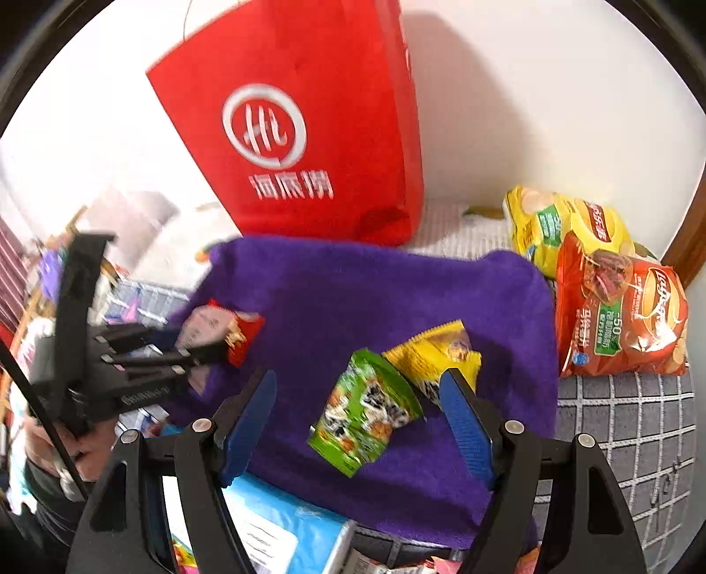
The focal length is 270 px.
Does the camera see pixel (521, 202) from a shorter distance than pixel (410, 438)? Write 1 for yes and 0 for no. 0
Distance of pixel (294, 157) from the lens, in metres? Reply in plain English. About 0.206 m from the camera.
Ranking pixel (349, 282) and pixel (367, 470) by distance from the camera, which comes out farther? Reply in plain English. The farther one is pixel (349, 282).
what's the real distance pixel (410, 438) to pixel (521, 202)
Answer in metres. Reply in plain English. approx 0.249 m
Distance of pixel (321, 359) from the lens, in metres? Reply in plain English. I'd estimate 0.227 m.
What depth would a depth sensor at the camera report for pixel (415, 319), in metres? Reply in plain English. It's 0.230 m away.
